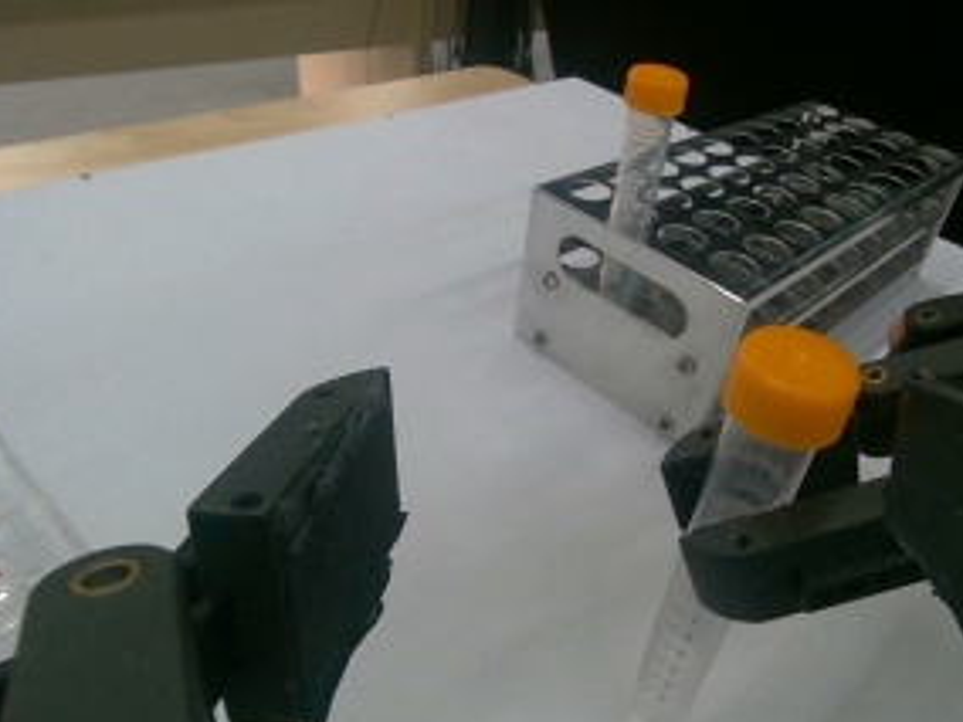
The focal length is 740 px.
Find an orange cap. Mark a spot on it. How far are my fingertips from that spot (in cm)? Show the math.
Where the fingertips would meet: at (634, 419), depth ≈ 11.2 cm
Orange cap: at (791, 381), depth ≈ 11.8 cm
Forward = object depth − fingertip depth = 11.8 − 11.2 = 0.6 cm
Right of the fingertips ≈ 2.6 cm
Down from the fingertips ≈ -0.6 cm
Total distance = √(forward² + right² + down²) = √(0.6² + 2.6² + (-0.6)²) = 2.7 cm
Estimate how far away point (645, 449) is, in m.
0.297
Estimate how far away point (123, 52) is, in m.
1.371
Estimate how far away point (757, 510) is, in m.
0.136
